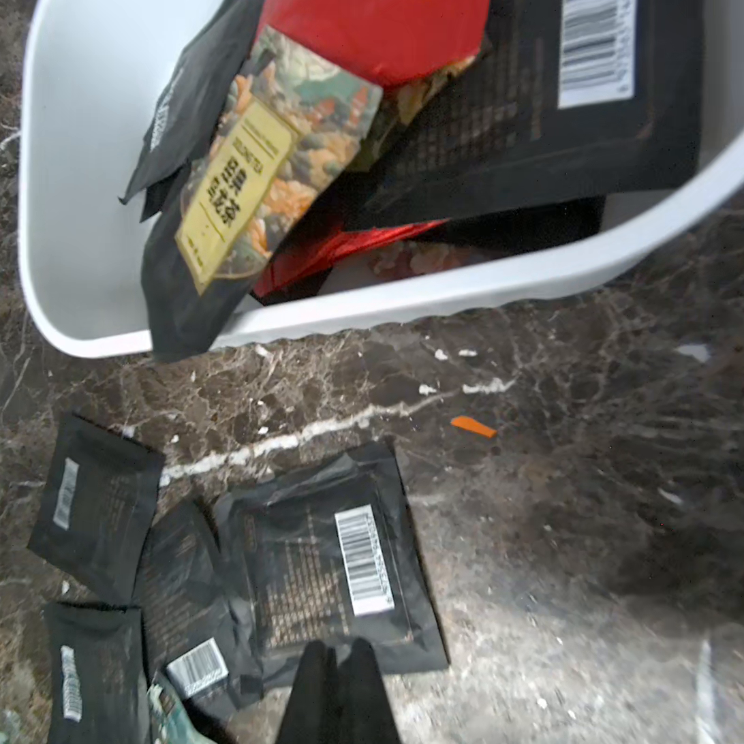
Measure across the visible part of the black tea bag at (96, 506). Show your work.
Physical size ~ 7.7 cm
Edges: (78, 578), (116, 435)
Apparent size = sqrt((116 - 78)**2 + (578 - 435)**2) = 148 px
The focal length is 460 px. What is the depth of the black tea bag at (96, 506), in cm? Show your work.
Distance = focal length * physical size / apparent size = 460 * 7.7 / 148 = 23.9 cm
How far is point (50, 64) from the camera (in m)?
0.192
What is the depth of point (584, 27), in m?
0.115
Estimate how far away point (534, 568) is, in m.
0.151
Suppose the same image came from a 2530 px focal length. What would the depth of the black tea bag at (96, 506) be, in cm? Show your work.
Distance = focal length * physical size / apparent size = 2530 * 7.7 / 148 = 131.6 cm
